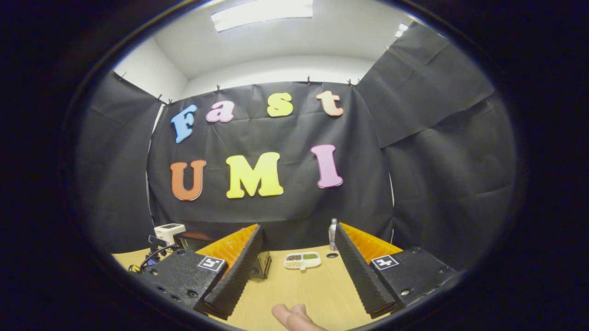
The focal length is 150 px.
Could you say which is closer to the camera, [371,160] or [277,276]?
[277,276]

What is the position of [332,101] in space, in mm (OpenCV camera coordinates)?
(290, -605, 1040)

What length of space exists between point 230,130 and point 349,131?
0.84 m

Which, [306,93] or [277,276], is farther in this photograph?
[306,93]

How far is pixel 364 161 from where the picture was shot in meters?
0.93

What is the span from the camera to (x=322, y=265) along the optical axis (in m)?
0.49

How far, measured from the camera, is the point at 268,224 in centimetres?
81.5

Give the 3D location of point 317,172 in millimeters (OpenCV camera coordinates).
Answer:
(131, 24, 899)

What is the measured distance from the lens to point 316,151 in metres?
0.93

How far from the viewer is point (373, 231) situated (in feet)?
2.70

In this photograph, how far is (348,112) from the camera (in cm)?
100.7

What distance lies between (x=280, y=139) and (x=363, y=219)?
0.81 meters

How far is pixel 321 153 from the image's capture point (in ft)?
3.05

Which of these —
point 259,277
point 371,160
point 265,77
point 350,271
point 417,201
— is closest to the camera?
point 350,271

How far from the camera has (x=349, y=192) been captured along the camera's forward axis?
35.00 inches

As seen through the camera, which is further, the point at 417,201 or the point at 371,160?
the point at 371,160

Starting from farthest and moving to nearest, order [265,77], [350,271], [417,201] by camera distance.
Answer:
[265,77], [417,201], [350,271]

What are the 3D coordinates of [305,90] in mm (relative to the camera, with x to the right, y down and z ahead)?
(82, -726, 1063)

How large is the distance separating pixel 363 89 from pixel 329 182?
96.2 centimetres

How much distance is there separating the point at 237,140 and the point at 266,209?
1.771 feet

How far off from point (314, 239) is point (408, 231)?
24.31 inches

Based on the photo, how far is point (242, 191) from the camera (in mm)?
853

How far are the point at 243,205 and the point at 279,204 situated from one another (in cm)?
22.0
